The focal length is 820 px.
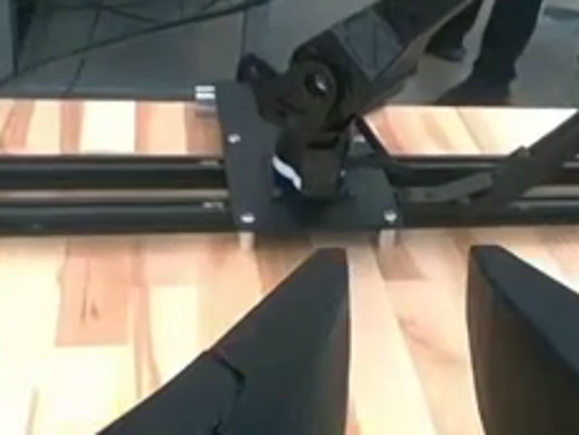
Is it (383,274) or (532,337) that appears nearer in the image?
(532,337)

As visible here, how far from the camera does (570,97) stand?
8.455 feet

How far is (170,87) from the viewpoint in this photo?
2.097 meters

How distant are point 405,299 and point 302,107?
0.153 m

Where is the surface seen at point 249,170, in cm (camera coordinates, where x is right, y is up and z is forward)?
(-3.0, 3.7, 63.5)

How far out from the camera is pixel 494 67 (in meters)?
2.552

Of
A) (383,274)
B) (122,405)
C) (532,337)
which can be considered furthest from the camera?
(383,274)

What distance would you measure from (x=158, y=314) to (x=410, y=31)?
0.246 m

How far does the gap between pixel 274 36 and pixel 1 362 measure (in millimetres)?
2267

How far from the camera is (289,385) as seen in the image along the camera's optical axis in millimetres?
69

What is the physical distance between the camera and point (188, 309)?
0.549 metres

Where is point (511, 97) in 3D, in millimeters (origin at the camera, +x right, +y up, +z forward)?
(712, 385, 2555)

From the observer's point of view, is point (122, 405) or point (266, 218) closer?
point (122, 405)

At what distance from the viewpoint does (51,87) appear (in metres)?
2.022

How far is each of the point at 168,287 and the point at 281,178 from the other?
124 mm

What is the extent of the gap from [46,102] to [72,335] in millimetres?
287

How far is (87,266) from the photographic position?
22.46 inches

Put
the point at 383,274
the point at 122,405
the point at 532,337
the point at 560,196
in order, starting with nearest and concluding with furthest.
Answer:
the point at 532,337
the point at 122,405
the point at 383,274
the point at 560,196

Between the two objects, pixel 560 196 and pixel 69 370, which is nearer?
pixel 69 370

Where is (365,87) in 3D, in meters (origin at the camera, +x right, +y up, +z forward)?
(0.051, 0.088, 0.542)

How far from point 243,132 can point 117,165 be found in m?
0.106

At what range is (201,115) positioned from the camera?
741 mm

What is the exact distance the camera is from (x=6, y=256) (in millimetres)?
572
